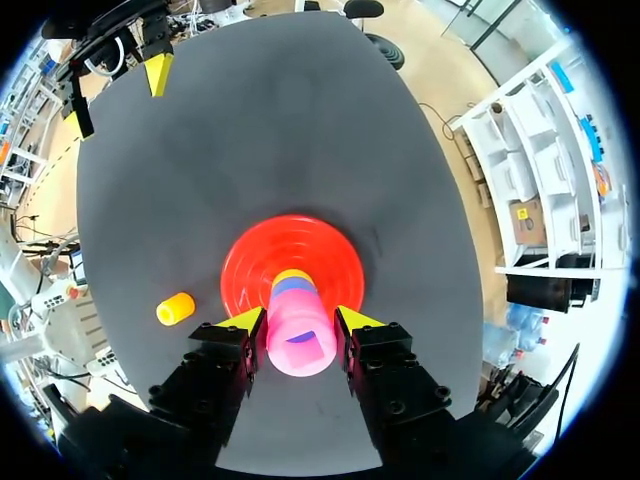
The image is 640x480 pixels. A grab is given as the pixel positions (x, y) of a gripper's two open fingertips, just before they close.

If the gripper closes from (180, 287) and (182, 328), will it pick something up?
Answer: Yes

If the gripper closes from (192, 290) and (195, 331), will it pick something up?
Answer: No

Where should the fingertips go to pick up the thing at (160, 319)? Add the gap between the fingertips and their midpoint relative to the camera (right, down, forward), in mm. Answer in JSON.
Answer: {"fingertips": [[169, 289], [188, 324]], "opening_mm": 49, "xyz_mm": [-159, 91, 213]}

